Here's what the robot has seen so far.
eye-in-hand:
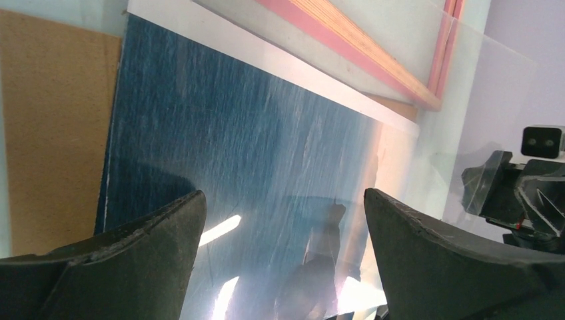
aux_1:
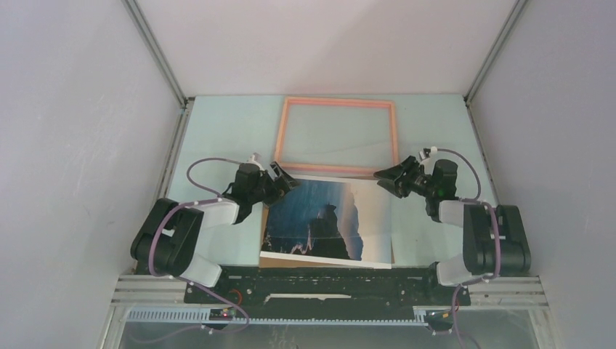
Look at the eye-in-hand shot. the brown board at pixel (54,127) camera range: 102mm
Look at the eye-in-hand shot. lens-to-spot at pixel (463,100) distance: 603mm
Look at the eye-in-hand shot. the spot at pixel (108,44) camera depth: 109mm
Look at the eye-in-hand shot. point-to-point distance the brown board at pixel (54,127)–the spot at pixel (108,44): 37mm
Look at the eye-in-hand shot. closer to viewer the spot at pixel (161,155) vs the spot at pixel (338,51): the spot at pixel (161,155)
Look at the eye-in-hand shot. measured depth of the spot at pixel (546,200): 307mm
